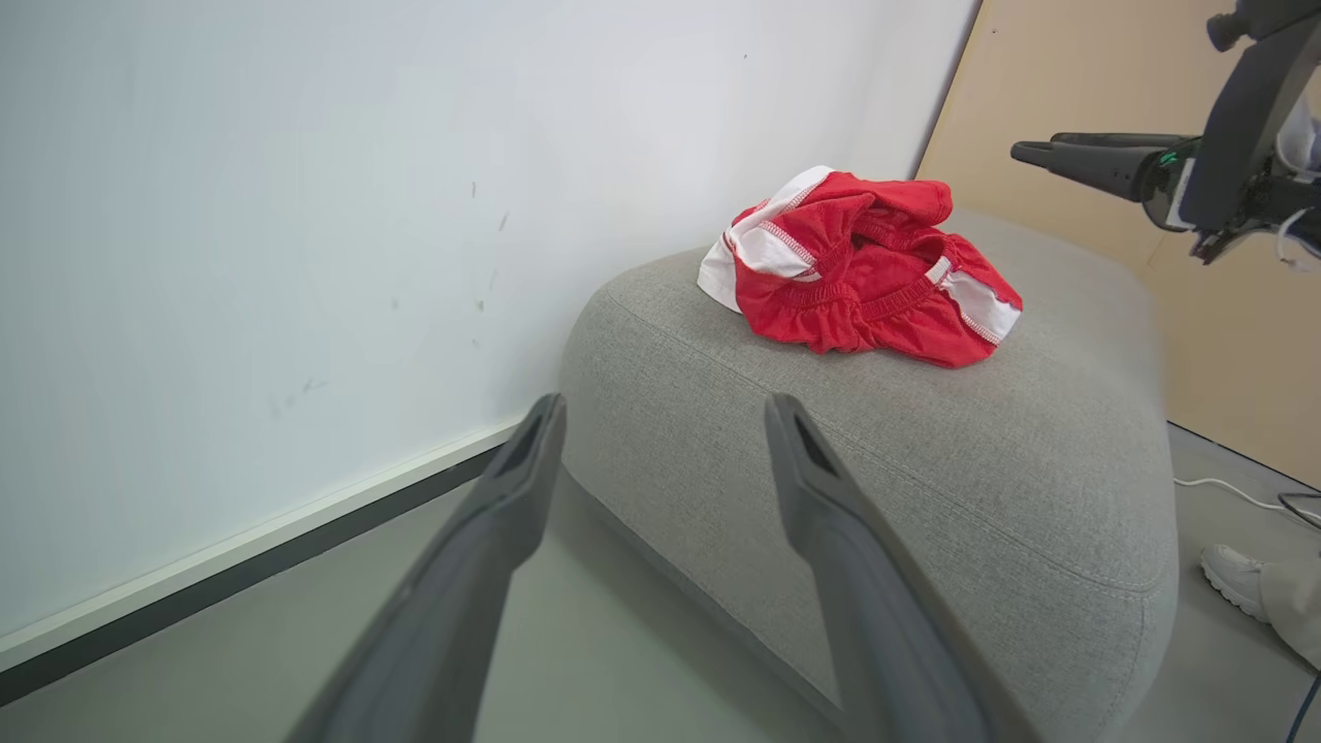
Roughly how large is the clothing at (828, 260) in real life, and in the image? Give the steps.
True size: about 25.3 cm
Edge pixels: (714, 245), (1007, 284)
Size in the image = sqrt((1007 - 714)^2 + (284 - 245)^2) = 296 px
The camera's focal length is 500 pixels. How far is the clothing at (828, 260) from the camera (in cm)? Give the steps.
Distance from the camera = focal length * true size / size in the image = 500 * 25.3 / 296 = 42.7 cm
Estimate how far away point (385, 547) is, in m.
0.565
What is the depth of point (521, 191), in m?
0.528
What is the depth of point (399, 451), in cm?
57.0
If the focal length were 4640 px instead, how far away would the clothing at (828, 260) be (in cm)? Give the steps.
Distance from the camera = focal length * true size / size in the image = 4640 * 25.3 / 296 = 396.6 cm
